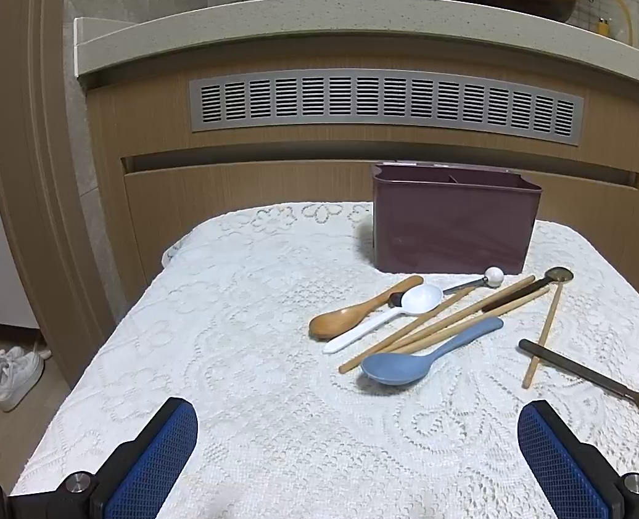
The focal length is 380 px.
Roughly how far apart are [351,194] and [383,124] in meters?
0.115

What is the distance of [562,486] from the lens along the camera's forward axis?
0.218 feet

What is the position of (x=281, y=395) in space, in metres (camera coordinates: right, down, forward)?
(-0.028, 0.096, 0.258)

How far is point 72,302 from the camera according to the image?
1.754ft

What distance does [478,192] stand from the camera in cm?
36.1

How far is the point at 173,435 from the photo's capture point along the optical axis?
0.093 metres

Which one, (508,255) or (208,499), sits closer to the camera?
(208,499)

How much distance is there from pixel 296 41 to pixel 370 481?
1.684 ft

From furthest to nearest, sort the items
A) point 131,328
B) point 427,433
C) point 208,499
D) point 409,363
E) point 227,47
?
point 227,47 > point 131,328 > point 409,363 > point 427,433 > point 208,499

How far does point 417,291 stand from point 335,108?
0.289m

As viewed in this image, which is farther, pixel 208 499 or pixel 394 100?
pixel 394 100

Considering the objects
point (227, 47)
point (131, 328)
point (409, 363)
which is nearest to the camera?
point (409, 363)

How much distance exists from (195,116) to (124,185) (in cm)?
17.7

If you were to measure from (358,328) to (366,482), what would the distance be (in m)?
0.145

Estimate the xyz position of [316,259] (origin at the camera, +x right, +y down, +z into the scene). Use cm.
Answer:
(-0.4, 0.0, 44.2)

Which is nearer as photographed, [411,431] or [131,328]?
[411,431]

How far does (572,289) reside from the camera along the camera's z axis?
362mm

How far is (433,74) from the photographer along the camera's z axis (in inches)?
18.25

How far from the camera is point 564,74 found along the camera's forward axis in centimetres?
43.0

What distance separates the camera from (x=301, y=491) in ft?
0.613

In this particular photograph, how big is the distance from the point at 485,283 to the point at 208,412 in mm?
301

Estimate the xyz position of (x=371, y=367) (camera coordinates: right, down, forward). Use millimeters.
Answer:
(35, 74, 252)

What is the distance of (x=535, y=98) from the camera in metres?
0.454
